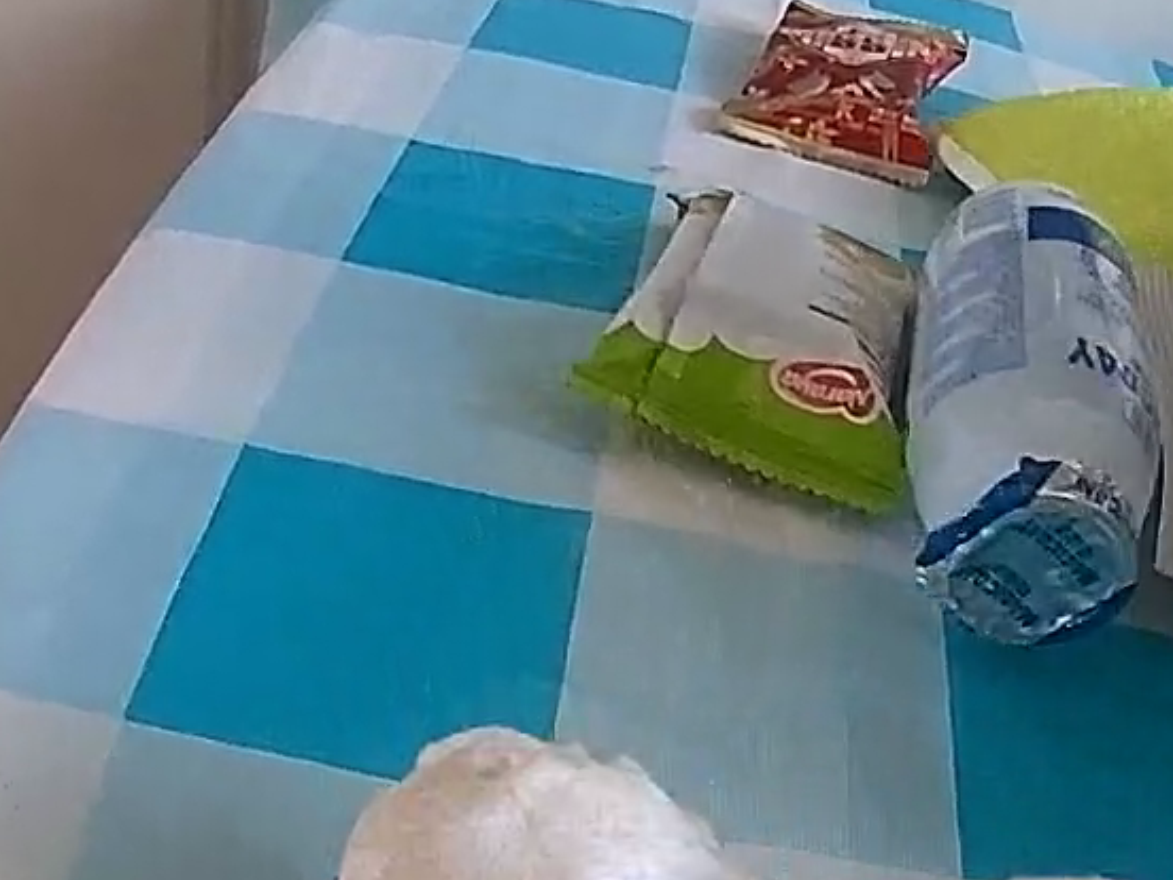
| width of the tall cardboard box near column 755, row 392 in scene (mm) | not visible |
